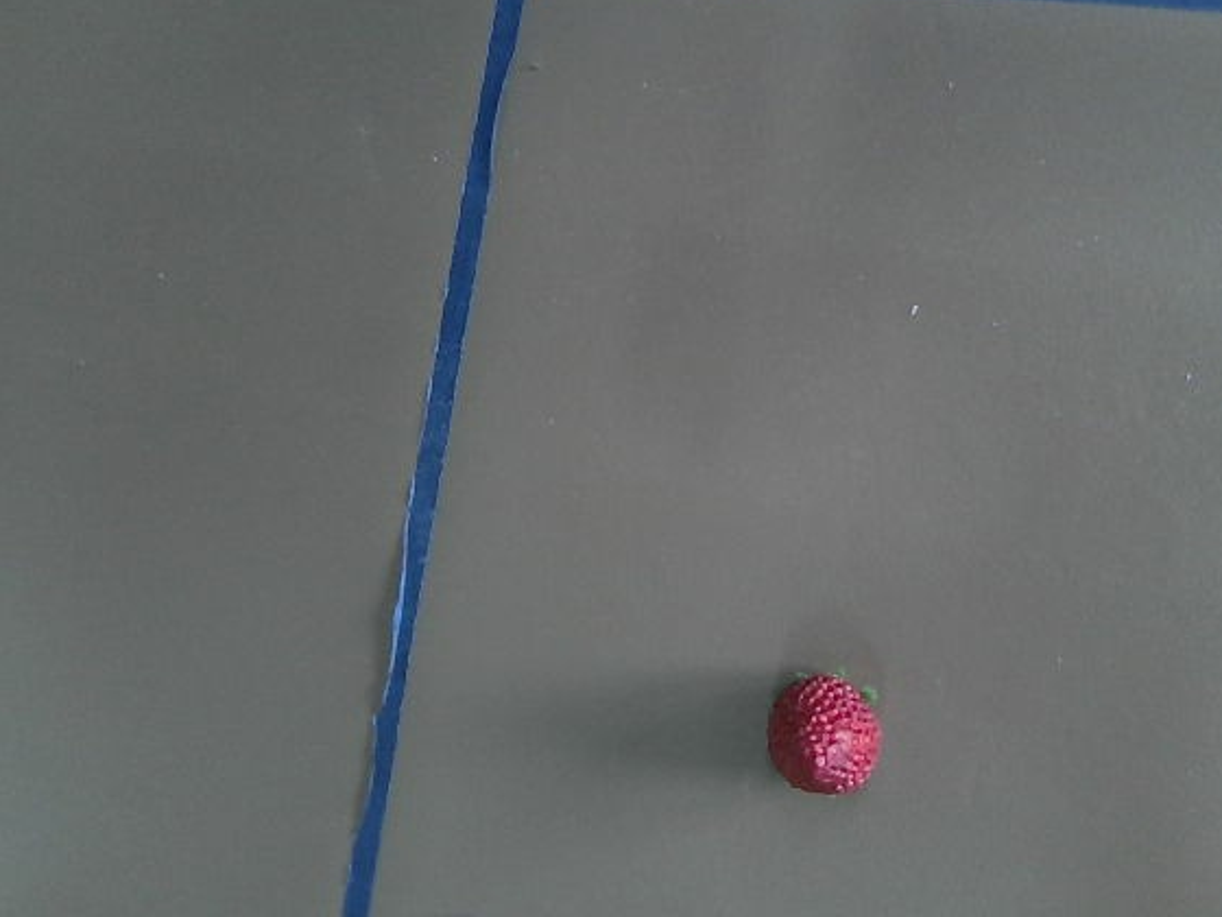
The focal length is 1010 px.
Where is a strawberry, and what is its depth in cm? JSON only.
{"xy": [823, 730], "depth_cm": 26.7}
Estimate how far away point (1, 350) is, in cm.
37.9
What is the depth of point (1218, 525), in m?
0.27
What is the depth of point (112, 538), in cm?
36.4
